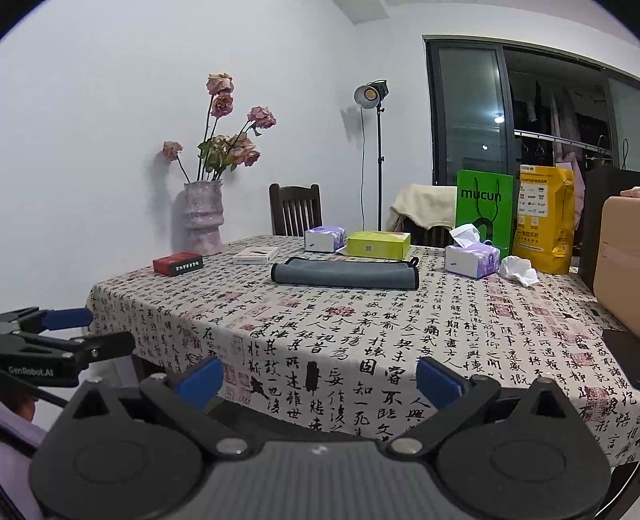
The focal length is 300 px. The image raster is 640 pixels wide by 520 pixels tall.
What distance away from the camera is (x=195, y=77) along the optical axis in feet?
2.638

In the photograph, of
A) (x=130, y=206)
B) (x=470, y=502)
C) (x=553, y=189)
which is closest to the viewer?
(x=470, y=502)

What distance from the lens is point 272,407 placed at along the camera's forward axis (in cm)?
39.0

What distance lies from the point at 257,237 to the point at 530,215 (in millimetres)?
1029

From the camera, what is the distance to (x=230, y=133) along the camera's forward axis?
103.6 centimetres

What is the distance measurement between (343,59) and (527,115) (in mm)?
2275

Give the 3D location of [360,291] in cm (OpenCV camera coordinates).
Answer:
(7.3, 0.5, 55.7)

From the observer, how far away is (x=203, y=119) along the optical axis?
89.7 cm

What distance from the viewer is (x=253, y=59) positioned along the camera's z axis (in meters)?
1.033

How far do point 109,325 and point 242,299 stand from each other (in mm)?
425

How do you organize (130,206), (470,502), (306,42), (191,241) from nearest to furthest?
(470,502)
(130,206)
(191,241)
(306,42)

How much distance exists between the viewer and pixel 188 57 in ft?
2.450

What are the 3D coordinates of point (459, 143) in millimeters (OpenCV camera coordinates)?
(1103, -1161, 2004)

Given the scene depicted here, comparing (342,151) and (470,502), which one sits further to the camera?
(342,151)

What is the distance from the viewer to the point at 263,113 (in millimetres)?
797

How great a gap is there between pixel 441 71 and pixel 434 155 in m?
0.790

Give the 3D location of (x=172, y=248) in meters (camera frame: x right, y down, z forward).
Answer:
(-0.496, -0.133, 0.896)

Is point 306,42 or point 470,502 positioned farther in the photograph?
point 306,42

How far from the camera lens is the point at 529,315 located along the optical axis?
16.45 inches

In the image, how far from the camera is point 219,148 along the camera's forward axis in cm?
81.1

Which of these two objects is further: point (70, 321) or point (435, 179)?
point (435, 179)

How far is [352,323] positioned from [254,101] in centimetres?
117.0

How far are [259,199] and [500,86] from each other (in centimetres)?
210.7
